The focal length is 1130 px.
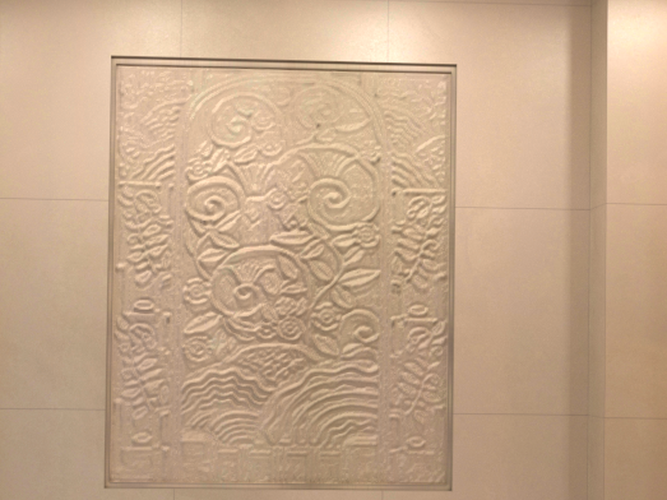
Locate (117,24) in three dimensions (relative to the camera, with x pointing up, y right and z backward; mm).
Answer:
(690, -664, -3509)

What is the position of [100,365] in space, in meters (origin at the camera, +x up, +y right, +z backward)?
(-0.35, -0.71, -3.41)

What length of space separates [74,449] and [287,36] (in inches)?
56.3

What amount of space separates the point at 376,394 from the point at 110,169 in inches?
42.5

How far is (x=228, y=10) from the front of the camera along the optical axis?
3543 mm

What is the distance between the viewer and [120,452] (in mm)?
3416

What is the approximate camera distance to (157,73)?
3.53 meters

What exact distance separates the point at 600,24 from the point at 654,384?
3.64 ft

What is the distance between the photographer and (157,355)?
11.3 ft

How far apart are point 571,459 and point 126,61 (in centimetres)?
185

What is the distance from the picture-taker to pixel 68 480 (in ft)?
11.1

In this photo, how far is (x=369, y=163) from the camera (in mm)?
3568

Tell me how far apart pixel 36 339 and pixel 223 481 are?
72 centimetres

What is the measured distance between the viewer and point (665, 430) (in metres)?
3.39

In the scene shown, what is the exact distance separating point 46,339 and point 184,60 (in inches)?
37.8

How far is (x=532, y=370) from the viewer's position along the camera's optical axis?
3.53 m

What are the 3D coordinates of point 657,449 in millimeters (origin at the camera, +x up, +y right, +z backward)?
(-597, 966, -3387)

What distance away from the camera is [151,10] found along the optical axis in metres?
3.52
